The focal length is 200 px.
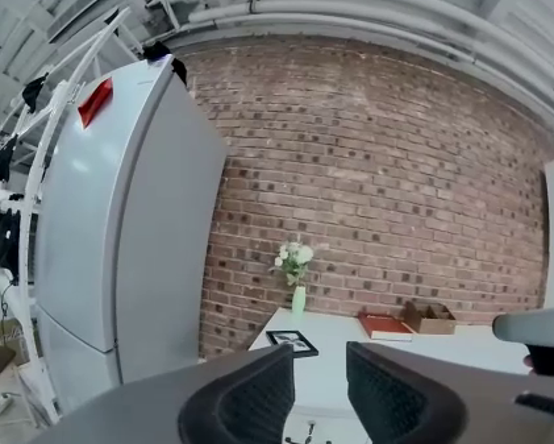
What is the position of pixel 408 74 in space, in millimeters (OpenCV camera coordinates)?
(772, -990, 964)

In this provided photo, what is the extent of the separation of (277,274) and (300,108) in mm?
884

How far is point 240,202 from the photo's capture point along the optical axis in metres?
1.006

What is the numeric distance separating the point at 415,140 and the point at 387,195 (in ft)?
1.252

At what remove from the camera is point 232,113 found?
3.632 ft

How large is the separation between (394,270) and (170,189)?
97.5 centimetres

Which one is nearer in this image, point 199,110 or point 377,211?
point 199,110

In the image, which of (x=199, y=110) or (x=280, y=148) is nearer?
(x=199, y=110)

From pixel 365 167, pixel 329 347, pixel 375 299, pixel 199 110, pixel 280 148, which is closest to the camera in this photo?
pixel 329 347

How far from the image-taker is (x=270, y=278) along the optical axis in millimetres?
916

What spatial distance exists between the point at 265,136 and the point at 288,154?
172 mm

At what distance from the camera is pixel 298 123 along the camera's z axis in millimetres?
1021

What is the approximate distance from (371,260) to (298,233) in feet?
1.218

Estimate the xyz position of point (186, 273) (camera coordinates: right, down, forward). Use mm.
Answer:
(-372, 197, 778)

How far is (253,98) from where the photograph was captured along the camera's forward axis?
1102 millimetres

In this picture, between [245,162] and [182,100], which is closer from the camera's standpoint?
[182,100]

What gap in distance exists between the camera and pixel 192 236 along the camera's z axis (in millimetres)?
810

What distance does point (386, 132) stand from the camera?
926mm

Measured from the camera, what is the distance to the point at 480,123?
32.42 inches

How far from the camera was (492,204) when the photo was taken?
0.737 m

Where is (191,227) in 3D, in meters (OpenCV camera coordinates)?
(-0.341, 0.016, 0.793)

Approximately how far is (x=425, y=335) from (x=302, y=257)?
0.627m

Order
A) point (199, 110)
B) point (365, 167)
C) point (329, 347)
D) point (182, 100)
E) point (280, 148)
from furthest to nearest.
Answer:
point (280, 148) → point (365, 167) → point (199, 110) → point (182, 100) → point (329, 347)
